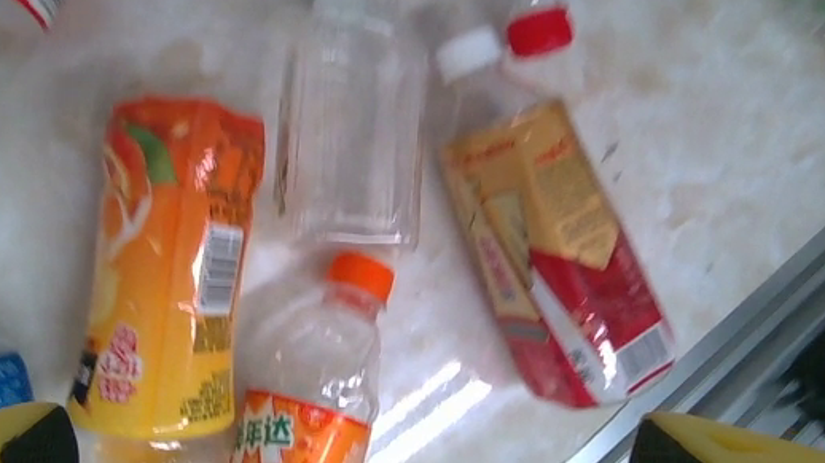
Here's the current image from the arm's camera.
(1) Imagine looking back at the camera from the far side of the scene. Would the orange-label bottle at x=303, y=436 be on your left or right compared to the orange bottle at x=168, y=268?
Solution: left
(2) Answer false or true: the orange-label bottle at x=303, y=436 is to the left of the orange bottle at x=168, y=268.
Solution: false
